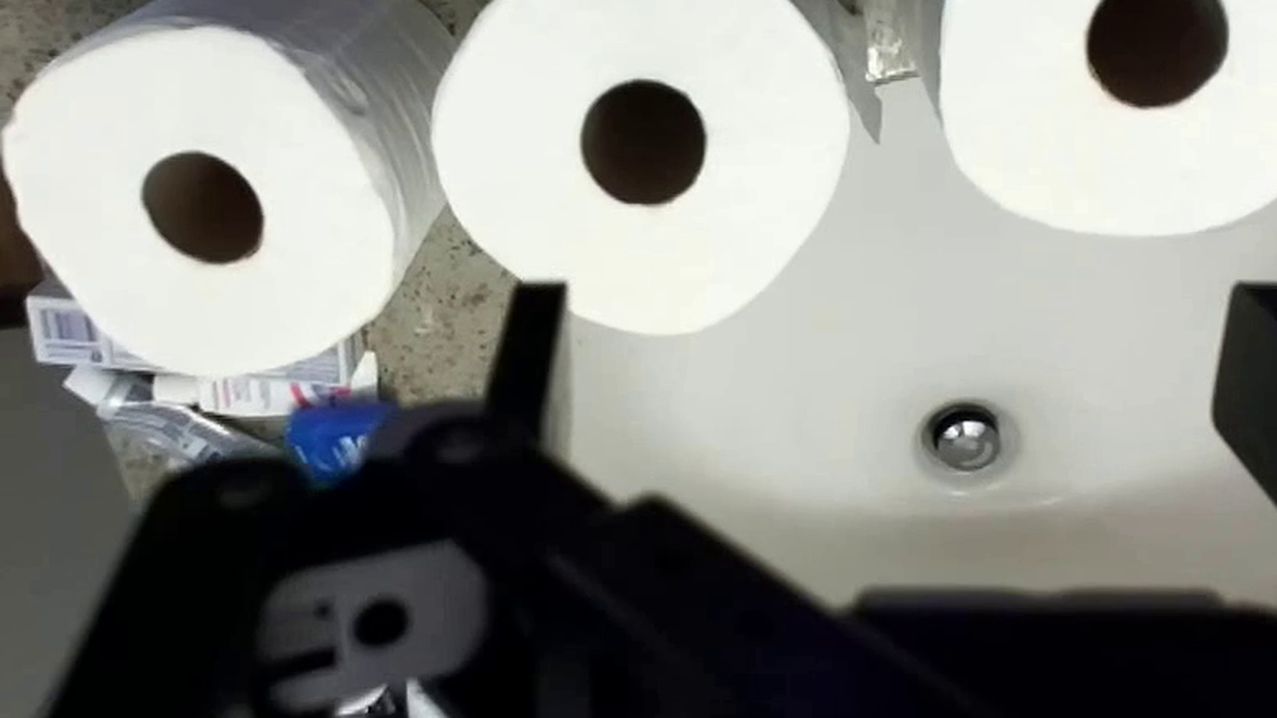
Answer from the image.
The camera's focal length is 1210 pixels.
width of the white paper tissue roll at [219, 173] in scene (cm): 16.7
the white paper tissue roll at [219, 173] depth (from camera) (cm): 43.1
